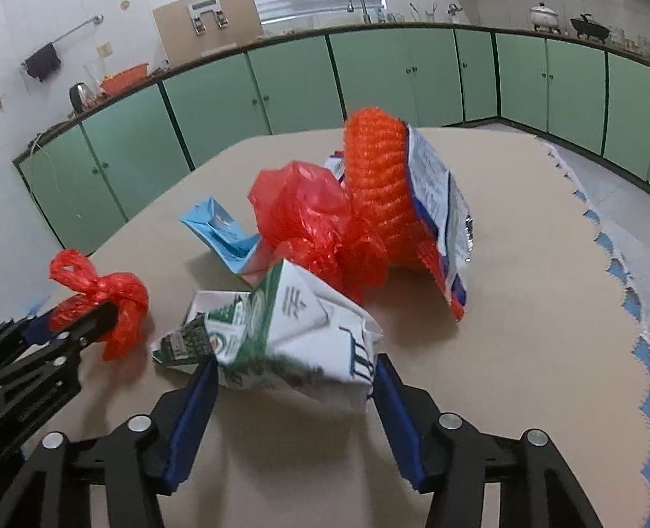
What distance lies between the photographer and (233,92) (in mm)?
1343

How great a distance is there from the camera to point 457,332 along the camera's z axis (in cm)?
16.4

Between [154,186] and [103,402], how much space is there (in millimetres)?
1541

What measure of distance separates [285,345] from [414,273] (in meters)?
0.136

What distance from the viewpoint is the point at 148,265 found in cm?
28.7

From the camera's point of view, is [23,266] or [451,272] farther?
[23,266]

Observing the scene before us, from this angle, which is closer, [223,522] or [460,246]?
[223,522]

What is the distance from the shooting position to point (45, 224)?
3.995 ft

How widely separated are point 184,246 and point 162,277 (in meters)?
0.048

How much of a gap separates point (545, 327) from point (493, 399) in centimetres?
5.9

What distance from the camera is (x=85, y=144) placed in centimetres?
114.4

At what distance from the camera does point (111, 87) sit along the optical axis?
106.9cm

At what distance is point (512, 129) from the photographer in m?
1.890

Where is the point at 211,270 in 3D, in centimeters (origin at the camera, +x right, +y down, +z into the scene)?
(-9.6, 0.5, 25.6)

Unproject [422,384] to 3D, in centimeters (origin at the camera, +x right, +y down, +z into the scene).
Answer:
(5.0, 5.9, 14.5)

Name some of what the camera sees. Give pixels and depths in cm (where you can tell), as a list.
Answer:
- orange mesh net (376, 175)
- loose red bag (310, 221): 16.8 cm
- flattened blue carton (222, 236): 21.9 cm
- printed snack wrapper (441, 200): 17.9 cm
- crushed green-and-white carton (284, 335): 9.7 cm

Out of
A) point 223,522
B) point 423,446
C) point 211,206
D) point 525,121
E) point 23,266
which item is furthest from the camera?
point 525,121

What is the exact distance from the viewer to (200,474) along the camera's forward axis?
123 millimetres
